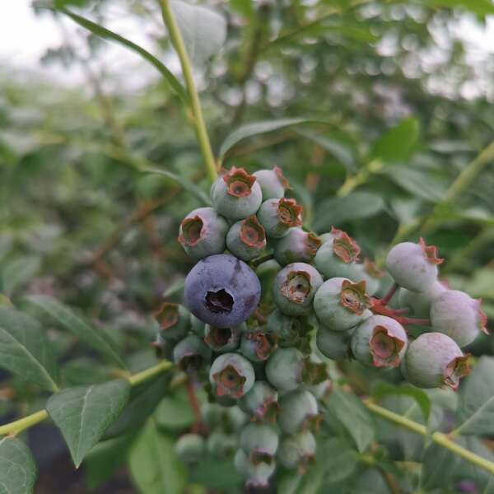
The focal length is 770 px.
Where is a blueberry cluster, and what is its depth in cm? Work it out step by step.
Pixel: (302, 303)
Edge pixels: (164, 305), (473, 337)
Apparent span = sqrt((473 - 164)^2 + (337 - 305)^2) = 311 px
Actual span: about 6.8 cm
Distance from the camera = focal length * actual span / apparent span = 770 * 6.8 / 311 = 16.8 cm
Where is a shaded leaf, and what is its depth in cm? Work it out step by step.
Pixel: (77, 326)
Edge pixels: (33, 295), (124, 364)
Apparent span = sqrt((124 - 33)^2 + (364 - 295)^2) = 114 px
Actual span: about 3.1 cm
Distance from the camera = focal length * actual span / apparent span = 770 * 3.1 / 114 = 20.9 cm
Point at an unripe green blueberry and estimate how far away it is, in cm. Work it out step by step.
Pixel: (435, 361)
Edge pixels: (404, 359), (468, 365)
Apparent span = sqrt((468 - 404)^2 + (365 - 359)^2) = 64 px
Actual span: about 1.3 cm
Distance from the camera = focal length * actual span / apparent span = 770 * 1.3 / 64 = 15.6 cm
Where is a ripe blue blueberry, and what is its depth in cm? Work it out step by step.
Pixel: (222, 291)
Edge pixels: (185, 280), (258, 301)
Apparent span = sqrt((258 - 185)^2 + (301 - 280)^2) = 76 px
Actual span: about 1.6 cm
Distance from the camera = focal length * actual span / apparent span = 770 * 1.6 / 76 = 16.2 cm
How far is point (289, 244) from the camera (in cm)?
16.8
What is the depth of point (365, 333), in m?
0.16
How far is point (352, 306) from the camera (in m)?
0.16
